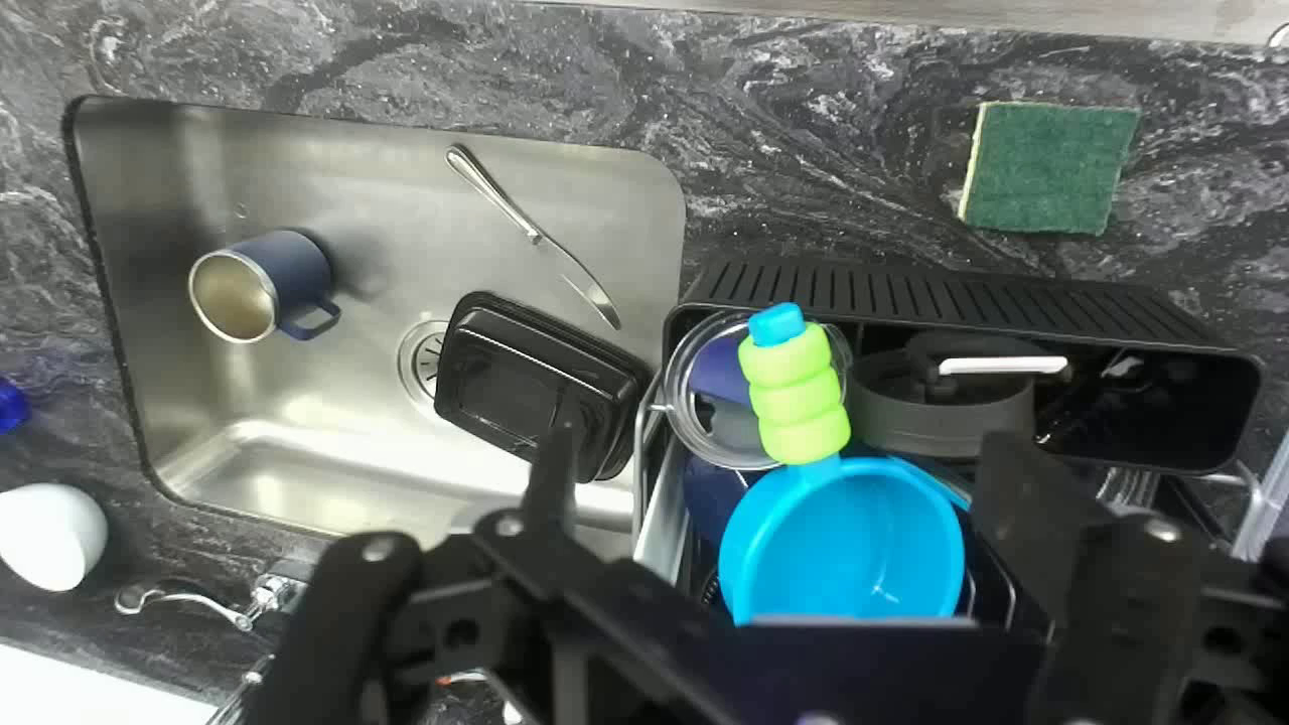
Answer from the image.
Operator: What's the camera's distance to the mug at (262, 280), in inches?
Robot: 28.1 inches
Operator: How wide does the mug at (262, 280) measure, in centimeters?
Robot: 8.3 centimeters
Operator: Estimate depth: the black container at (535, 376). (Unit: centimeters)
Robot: 70.8 centimeters
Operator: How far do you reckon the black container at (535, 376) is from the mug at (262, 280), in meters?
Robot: 0.279 meters
